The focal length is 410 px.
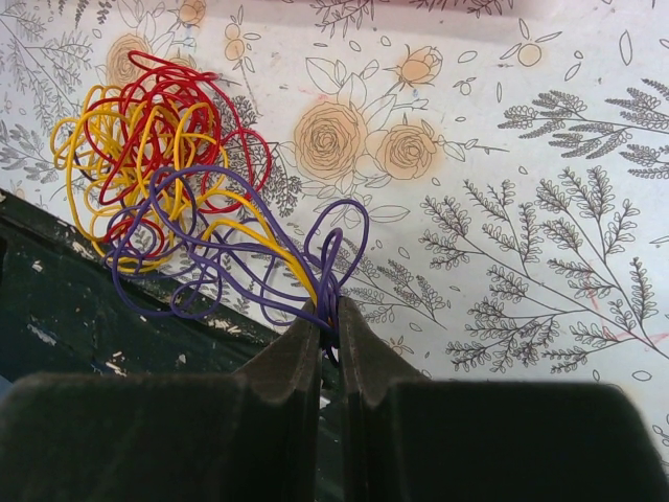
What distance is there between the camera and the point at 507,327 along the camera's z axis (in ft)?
0.609

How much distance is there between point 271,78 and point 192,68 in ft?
0.175

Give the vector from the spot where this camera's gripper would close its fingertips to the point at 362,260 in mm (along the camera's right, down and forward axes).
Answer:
(15, -16, 60)

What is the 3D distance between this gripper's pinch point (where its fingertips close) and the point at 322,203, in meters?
0.080

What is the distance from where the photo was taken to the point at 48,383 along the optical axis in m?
0.034

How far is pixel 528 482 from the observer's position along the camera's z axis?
29mm

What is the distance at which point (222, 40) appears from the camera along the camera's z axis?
229 mm

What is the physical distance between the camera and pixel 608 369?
172 mm

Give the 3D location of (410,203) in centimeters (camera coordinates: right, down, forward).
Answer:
(3.6, -2.5, 19.8)

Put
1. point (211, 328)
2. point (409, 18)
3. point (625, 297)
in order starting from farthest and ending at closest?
point (211, 328), point (409, 18), point (625, 297)

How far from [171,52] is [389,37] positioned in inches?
5.25

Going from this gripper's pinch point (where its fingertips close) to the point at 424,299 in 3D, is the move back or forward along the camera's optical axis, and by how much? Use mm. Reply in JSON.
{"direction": "forward", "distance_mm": 49}

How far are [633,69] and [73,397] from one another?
0.207 meters

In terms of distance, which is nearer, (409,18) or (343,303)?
(343,303)

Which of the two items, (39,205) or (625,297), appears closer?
(625,297)

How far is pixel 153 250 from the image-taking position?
0.255 m

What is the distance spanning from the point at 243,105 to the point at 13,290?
0.827ft

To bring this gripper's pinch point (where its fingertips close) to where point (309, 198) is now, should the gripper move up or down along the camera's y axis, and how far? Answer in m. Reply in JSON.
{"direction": "up", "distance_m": 0.049}

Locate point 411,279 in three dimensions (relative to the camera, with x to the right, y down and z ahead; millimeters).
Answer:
(37, 12, 200)

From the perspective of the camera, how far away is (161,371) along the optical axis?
10.70 inches

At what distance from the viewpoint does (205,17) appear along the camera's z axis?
0.232 meters

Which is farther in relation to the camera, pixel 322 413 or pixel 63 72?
pixel 63 72

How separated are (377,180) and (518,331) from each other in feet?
0.314

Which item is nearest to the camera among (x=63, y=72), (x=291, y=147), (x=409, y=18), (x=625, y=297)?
(x=625, y=297)

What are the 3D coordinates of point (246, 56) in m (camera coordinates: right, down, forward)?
(-0.049, -0.109, 0.224)

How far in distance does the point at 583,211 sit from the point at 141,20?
268mm

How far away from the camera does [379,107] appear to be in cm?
19.9
